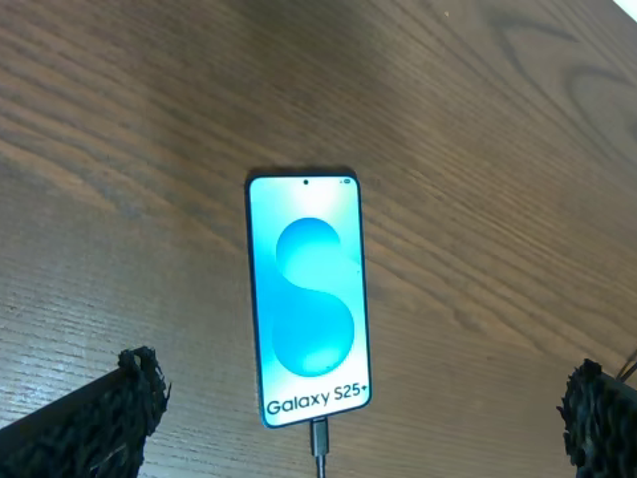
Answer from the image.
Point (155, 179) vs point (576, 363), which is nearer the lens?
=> Point (155, 179) is in front.
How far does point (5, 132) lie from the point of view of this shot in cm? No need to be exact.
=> 23 cm or so.
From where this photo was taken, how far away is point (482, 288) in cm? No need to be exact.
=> Depth: 33 cm.
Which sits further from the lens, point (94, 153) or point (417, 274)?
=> Looks like point (417, 274).
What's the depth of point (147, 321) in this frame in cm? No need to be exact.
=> The depth is 25 cm.
